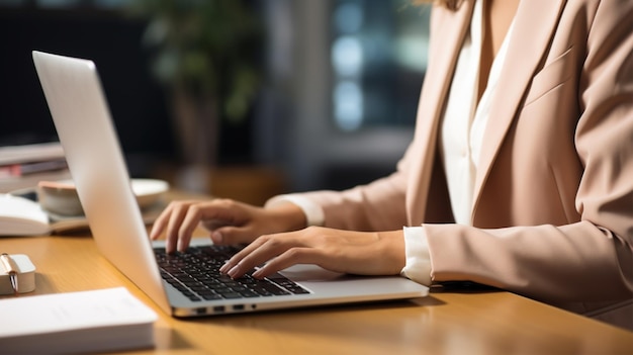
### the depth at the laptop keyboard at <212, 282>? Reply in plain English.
The laptop keyboard at <212, 282> has a depth from the camera of 115.1 cm.

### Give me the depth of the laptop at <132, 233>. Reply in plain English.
Along the camera's viewing axis, the laptop at <132, 233> is 108.9 cm out.

